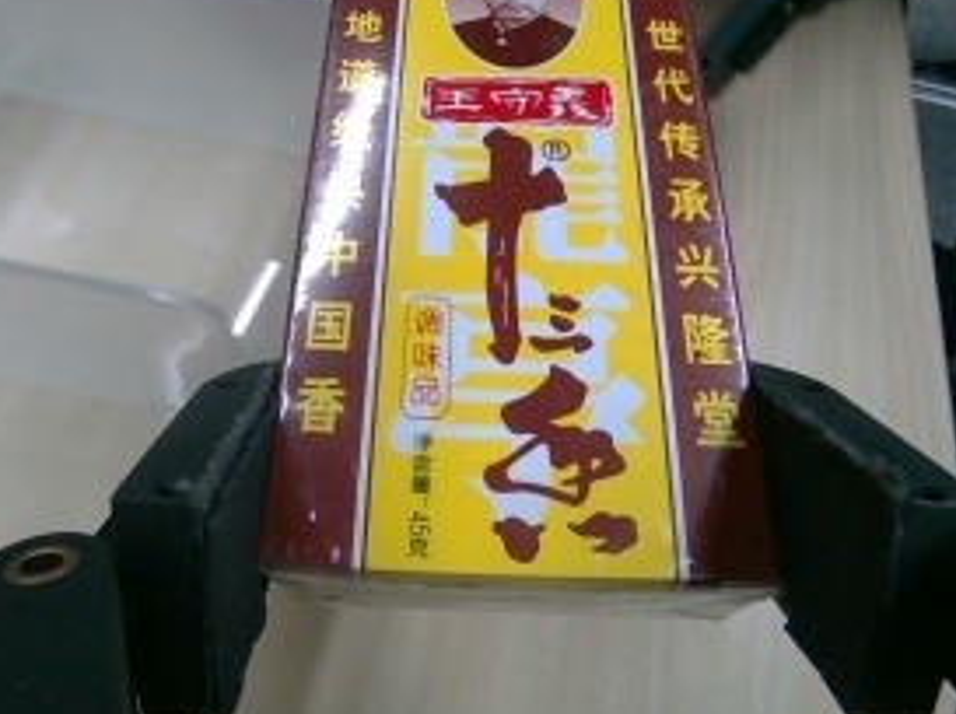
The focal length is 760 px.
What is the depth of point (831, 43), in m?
0.306
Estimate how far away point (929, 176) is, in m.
1.323
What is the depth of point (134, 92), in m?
0.253
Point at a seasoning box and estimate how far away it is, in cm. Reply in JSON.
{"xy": [516, 460], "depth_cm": 8.8}
